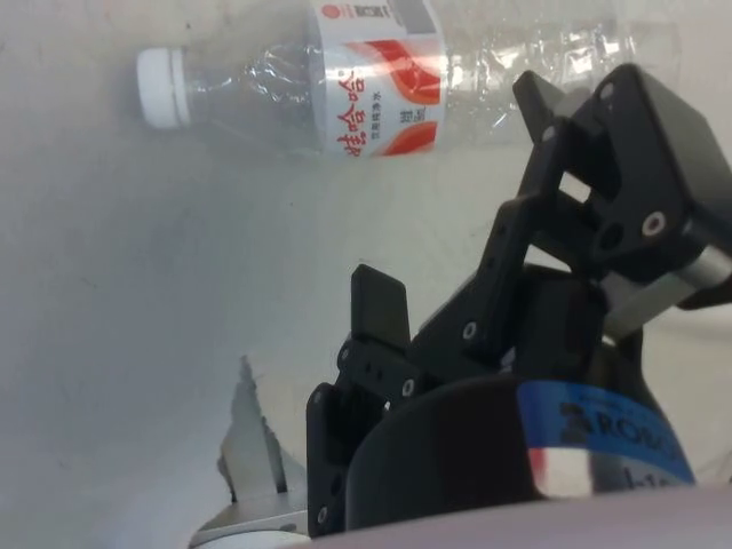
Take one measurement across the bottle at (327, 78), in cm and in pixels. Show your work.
True span ≈ 22.1 cm
Edge pixels: (138, 78), (675, 78)
Span in pixels = 675 − 138 = 537 px
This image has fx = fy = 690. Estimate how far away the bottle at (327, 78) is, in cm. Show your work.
Distance from the camera = focal length × true span ÷ span in pixels = 690 × 22.1 ÷ 537 = 28.4 cm
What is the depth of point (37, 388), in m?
0.428
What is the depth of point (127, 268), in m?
0.383
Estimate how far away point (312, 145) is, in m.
0.289
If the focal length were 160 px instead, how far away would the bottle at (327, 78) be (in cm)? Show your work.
Distance from the camera = focal length × true span ÷ span in pixels = 160 × 22.1 ÷ 537 = 6.6 cm
